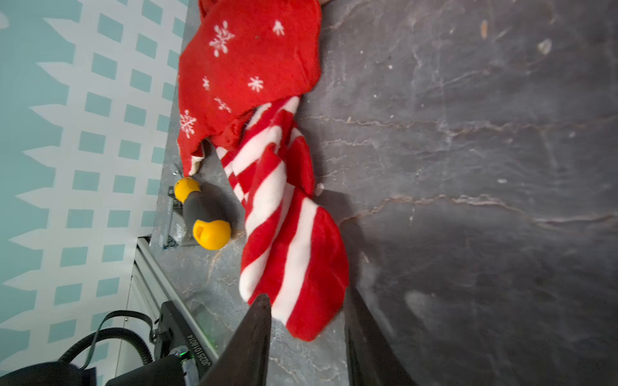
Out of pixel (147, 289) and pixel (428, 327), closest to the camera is pixel (428, 327).
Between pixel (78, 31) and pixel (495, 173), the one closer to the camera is pixel (495, 173).
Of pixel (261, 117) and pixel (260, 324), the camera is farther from pixel (261, 117).
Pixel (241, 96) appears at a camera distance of 160 millimetres.
